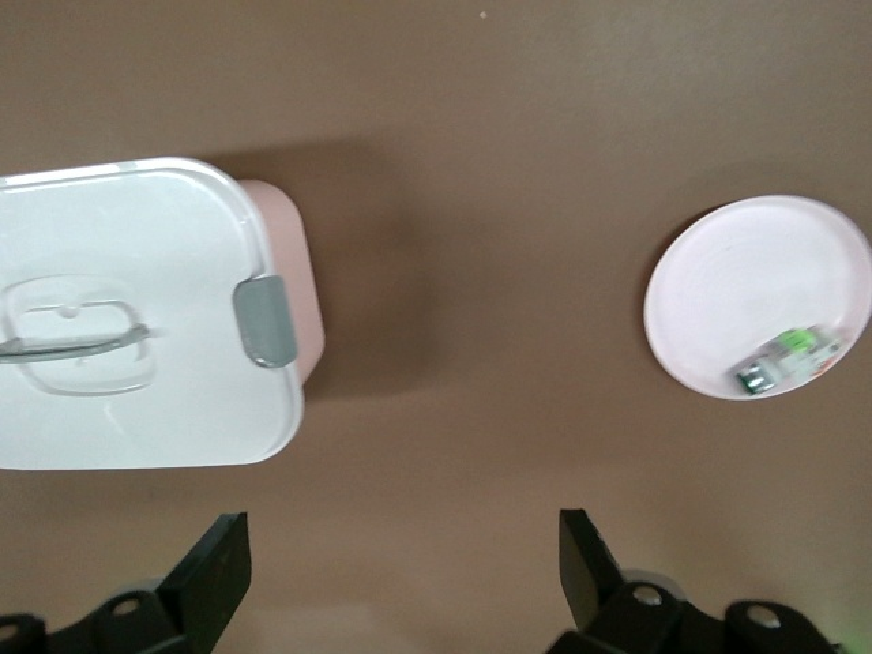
Input: Find the gripper displacement, left-right and up-down in the camera view, that aligns it with the white plate located at (770, 265). Answer in cm. Roughly is fine. Reply in plain English.
Output: Shift 30cm right and 8cm up.
